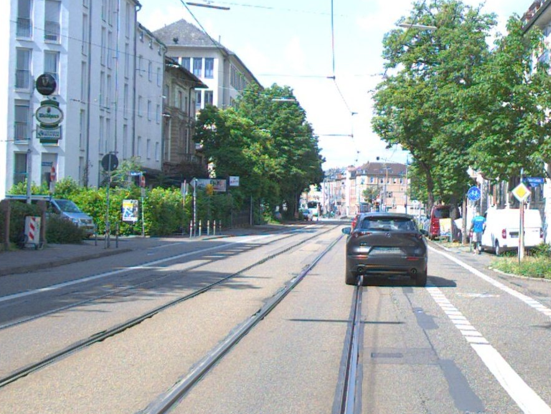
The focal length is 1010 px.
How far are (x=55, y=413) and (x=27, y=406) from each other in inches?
18.2

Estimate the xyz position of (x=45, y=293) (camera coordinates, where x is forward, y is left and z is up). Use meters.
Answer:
(19.26, 4.24, -1.53)

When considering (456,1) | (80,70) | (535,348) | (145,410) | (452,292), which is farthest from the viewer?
(80,70)

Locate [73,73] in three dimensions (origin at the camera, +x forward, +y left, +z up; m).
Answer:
(59.10, 11.42, 7.27)

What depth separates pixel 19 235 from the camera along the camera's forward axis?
111 ft

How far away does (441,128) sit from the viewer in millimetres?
48100

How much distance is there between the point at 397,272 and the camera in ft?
68.2

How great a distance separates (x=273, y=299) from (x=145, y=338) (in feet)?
19.5

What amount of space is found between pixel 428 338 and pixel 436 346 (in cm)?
55

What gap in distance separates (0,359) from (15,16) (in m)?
48.7

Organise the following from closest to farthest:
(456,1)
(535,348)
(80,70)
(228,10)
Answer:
(535,348)
(228,10)
(456,1)
(80,70)

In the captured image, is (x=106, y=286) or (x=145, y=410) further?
(x=106, y=286)

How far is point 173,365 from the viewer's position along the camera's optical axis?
10.1 meters

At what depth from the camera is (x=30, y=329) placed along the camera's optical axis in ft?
43.0

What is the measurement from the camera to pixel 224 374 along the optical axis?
9640 millimetres

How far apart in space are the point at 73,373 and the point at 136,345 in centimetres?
209

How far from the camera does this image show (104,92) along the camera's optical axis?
66.1 meters

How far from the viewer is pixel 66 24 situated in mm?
57934

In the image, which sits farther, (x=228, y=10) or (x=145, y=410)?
(x=228, y=10)

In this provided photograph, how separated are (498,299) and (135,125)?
5810cm

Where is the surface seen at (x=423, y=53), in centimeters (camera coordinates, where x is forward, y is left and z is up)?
(5300, -787, 775)

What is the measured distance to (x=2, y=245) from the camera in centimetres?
3230

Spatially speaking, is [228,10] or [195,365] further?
[228,10]
